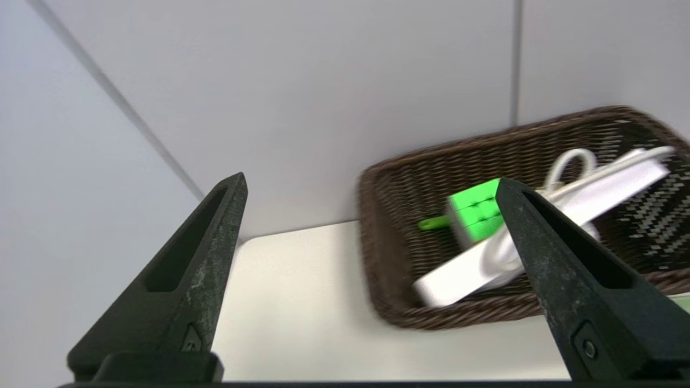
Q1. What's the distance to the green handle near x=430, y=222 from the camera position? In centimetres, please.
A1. 42.8 centimetres

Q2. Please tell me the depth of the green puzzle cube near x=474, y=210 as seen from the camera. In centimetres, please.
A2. 35.2 centimetres

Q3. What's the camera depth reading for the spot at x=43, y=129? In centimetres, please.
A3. 29.7 centimetres

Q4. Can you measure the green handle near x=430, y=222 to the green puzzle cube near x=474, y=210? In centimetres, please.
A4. 8.2 centimetres

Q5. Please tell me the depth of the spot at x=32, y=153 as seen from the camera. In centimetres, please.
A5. 28.4 centimetres

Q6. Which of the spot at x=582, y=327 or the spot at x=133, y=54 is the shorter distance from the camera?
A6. the spot at x=582, y=327

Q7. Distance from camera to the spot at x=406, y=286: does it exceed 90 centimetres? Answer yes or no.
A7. no

